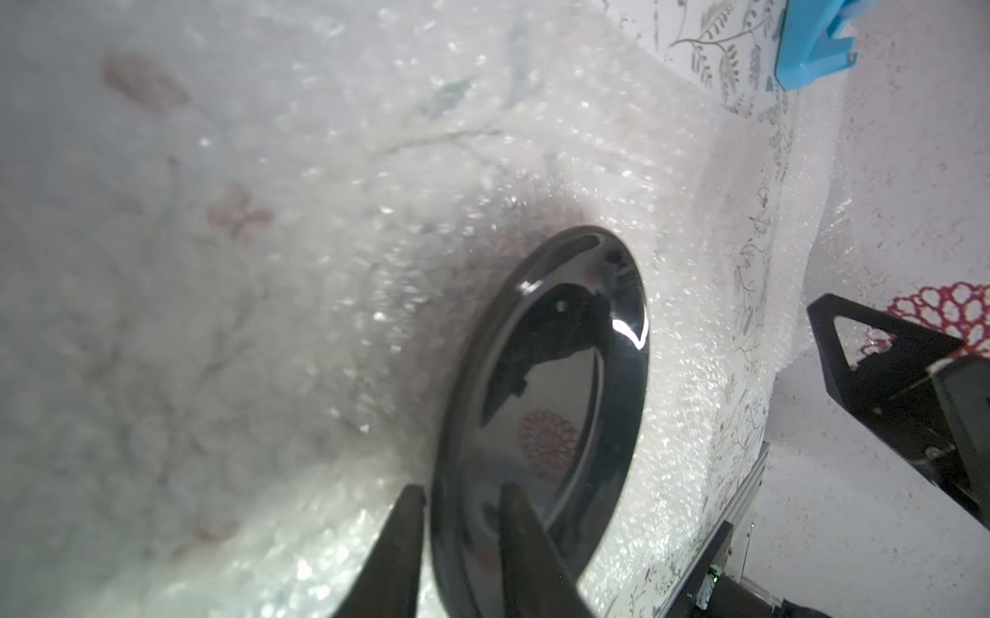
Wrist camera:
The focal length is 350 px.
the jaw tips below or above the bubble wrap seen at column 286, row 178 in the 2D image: below
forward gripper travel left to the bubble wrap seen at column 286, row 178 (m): 0.02
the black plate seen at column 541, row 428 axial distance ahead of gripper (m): 0.04
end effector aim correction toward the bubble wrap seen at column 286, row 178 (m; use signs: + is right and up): [-0.04, 0.08]
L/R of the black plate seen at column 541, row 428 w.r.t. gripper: right
